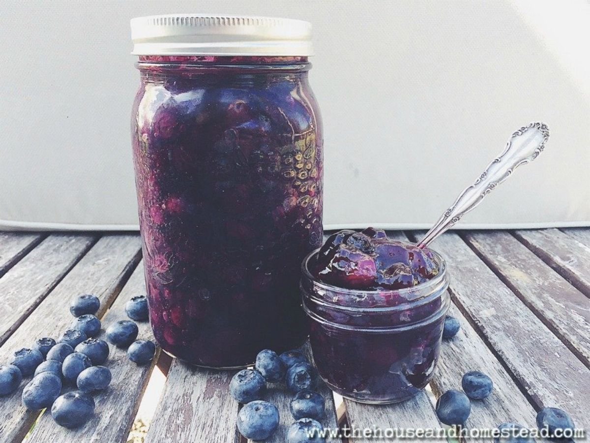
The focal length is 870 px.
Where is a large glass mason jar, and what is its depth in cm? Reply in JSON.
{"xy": [226, 183], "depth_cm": 40.9}
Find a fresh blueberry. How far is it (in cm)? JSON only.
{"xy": [73, 409], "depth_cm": 40.4}
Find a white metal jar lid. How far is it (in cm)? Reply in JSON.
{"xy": [219, 35], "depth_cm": 39.4}
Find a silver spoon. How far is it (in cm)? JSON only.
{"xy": [493, 176], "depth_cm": 44.7}
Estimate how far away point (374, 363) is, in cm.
41.1
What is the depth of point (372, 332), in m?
0.41
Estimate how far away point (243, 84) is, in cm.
40.6
